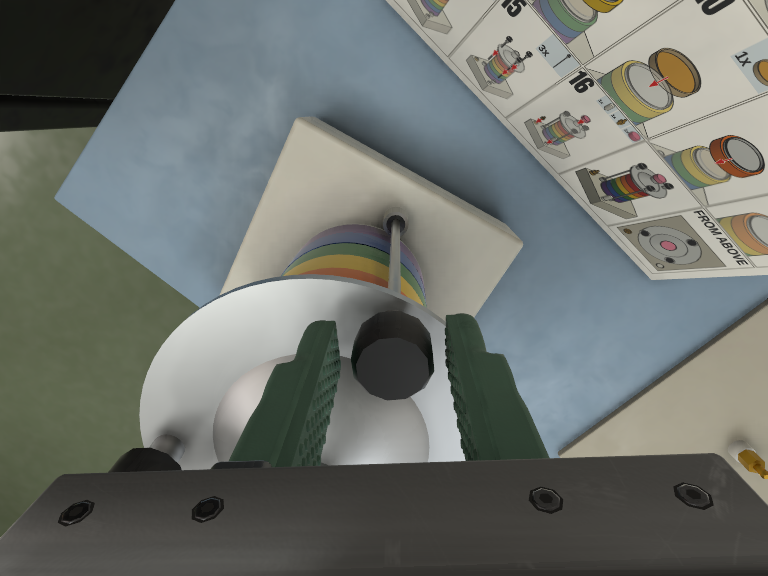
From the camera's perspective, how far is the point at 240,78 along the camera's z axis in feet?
1.230

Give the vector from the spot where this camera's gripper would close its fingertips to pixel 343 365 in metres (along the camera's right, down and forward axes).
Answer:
(-0.019, 0.012, 0.017)

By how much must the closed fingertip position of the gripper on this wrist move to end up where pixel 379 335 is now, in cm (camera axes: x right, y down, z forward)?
(-0.4, -0.4, -2.1)

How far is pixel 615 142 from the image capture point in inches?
12.57

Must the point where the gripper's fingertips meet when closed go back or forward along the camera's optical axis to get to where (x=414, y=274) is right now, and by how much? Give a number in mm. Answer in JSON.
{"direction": "forward", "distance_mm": 149}

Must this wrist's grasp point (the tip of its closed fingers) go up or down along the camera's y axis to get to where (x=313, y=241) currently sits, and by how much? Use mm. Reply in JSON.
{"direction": "up", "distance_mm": 54}

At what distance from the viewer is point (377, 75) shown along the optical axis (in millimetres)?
371

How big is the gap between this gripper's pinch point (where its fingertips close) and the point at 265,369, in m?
0.056

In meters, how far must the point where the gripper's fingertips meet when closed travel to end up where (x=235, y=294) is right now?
0.063

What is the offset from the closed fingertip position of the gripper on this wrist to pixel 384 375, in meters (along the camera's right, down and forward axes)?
(-0.003, 0.009, -0.017)

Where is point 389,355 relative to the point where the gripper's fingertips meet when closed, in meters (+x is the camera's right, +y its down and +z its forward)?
(-0.001, 0.002, -0.020)

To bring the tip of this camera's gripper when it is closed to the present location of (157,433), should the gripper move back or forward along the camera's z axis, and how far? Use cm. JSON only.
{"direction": "forward", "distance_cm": 3.5}

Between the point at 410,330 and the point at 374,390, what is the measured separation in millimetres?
24

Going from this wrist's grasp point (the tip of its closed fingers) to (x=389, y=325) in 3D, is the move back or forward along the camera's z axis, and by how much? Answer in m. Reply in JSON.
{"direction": "back", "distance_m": 0.018}

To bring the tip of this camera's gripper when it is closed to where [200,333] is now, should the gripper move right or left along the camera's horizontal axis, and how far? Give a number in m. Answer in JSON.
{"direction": "left", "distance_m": 0.076}

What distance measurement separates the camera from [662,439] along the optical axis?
19.21 inches

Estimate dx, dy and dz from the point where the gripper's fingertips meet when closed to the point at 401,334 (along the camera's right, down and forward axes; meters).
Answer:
(0.003, -0.005, -0.021)

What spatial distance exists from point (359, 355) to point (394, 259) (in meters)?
0.107

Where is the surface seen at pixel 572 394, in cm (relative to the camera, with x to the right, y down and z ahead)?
(20.3, 11.4, 48.0)
